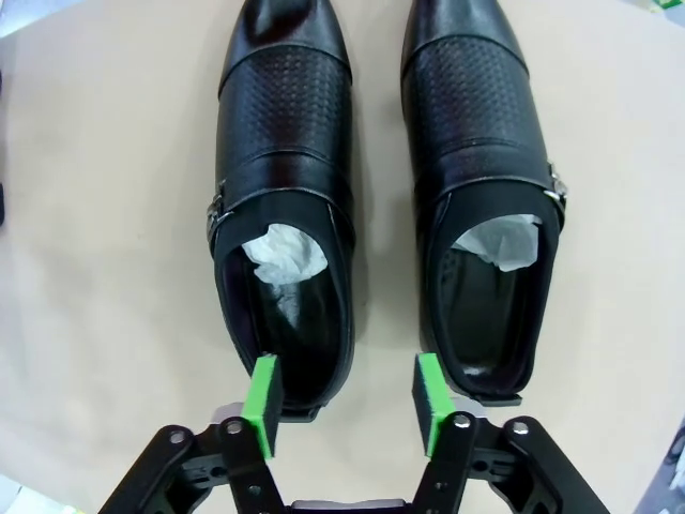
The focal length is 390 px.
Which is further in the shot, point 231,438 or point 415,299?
point 415,299

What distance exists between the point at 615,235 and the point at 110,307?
41.8 centimetres

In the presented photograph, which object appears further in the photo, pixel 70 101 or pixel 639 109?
pixel 70 101

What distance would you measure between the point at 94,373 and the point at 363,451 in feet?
0.851

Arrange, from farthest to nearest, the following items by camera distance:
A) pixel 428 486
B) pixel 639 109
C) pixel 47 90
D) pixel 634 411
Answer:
1. pixel 634 411
2. pixel 47 90
3. pixel 639 109
4. pixel 428 486

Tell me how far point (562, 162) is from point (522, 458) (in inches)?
9.16

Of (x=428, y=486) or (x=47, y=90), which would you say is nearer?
(x=428, y=486)

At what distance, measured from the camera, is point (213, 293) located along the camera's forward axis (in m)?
0.280

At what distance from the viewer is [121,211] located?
0.268 m

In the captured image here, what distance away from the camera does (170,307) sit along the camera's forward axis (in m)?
0.284

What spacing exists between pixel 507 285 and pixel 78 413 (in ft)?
1.372

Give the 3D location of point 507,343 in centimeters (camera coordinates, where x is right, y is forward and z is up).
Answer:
(9.6, 21.0, -4.6)

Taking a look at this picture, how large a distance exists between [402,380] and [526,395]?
10.8 centimetres

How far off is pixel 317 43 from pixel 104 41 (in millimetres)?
190

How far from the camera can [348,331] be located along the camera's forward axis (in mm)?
192

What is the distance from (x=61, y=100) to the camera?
0.812 feet

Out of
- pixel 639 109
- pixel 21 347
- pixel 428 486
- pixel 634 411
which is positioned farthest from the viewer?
pixel 21 347

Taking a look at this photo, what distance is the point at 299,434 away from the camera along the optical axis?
1.002ft

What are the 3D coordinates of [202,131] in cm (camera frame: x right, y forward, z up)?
(-9.9, 25.1, 9.4)

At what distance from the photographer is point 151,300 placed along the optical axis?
284mm

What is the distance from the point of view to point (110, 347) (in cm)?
29.8

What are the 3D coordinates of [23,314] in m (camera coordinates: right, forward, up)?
(-0.327, 0.299, -0.050)

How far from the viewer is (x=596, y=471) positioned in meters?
0.307
